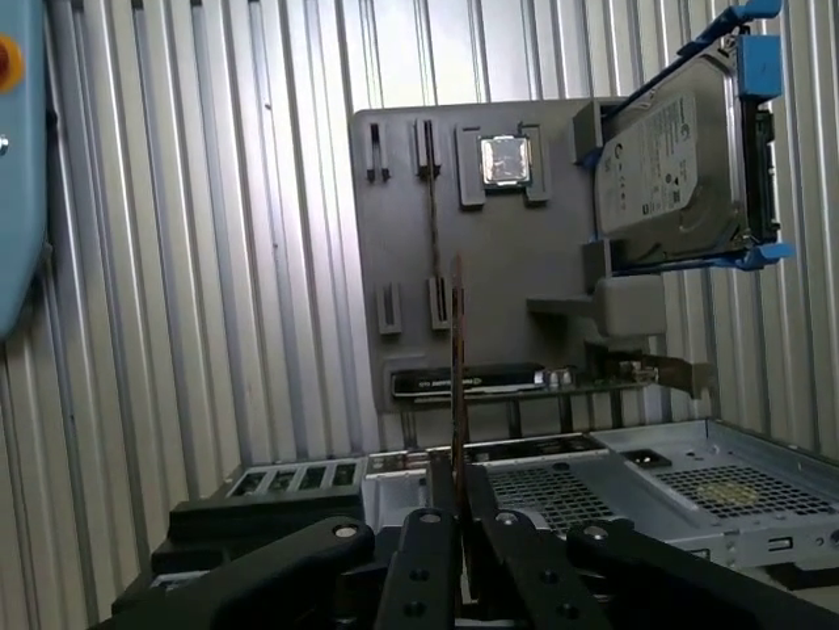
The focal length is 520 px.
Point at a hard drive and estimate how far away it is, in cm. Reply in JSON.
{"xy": [683, 176], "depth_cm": 26.8}
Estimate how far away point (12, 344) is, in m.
0.357
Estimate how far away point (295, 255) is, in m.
0.368
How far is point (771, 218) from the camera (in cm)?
23.4
